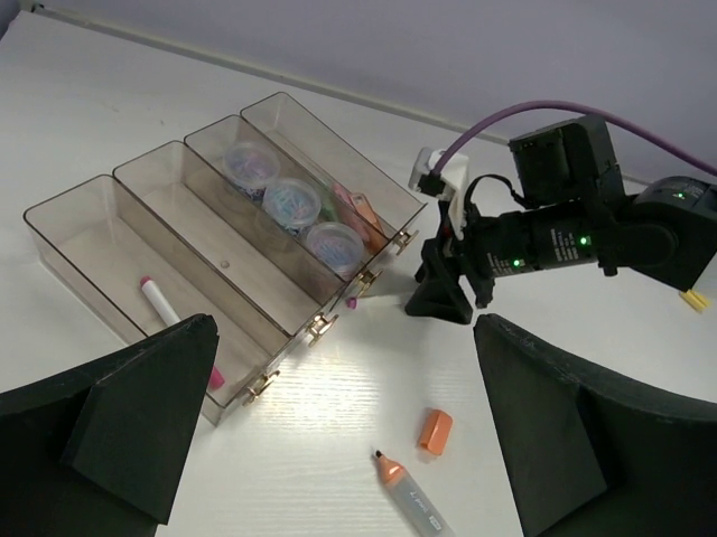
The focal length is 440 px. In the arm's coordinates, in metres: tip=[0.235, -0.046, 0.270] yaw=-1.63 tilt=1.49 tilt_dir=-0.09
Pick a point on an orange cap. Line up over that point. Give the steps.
Orange cap: at (437, 430)
Where the gripper would land: (244, 467)
Offset right in the picture ≈ 0.176 m
Offset up in the picture ≈ 0.042 m
Picture right, in the arm's axes = (cos(yaw), sin(yaw)) = (cos(-1.63), sin(-1.63)) = (-0.059, -0.998)
Picture up, in the arm's axes = (-sin(yaw), cos(yaw)) = (0.998, -0.059)
Move = offset right × picture right + offset up × picture up = 0.176 × (-0.059, -0.998) + 0.042 × (0.998, -0.059) = (0.032, -0.178) m
Goal = tip + move = (0.235, -0.046) + (0.032, -0.178) = (0.267, -0.224) m
Distance to move = √(0.032² + (-0.178)²) = 0.181 m
Lined up to begin with (within 0.02 m)? 0.181 ≥ 0.02, so no
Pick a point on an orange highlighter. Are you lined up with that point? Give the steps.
Orange highlighter: at (415, 503)
Where the gripper would land: (244, 467)
Offset right in the picture ≈ 0.149 m
Offset up in the picture ≈ -0.022 m
Picture right, in the arm's axes = (cos(yaw), sin(yaw)) = (cos(-1.63), sin(-1.63)) = (-0.059, -0.998)
Picture up, in the arm's axes = (-sin(yaw), cos(yaw)) = (0.998, -0.059)
Move = offset right × picture right + offset up × picture up = 0.149 × (-0.059, -0.998) + (-0.022) × (0.998, -0.059) = (-0.031, -0.147) m
Goal = tip + move = (0.235, -0.046) + (-0.031, -0.147) = (0.204, -0.193) m
Distance to move = √((-0.031)² + (-0.147)²) = 0.150 m
Lined up (within 0.02 m)? 0.150 ≥ 0.02, so no
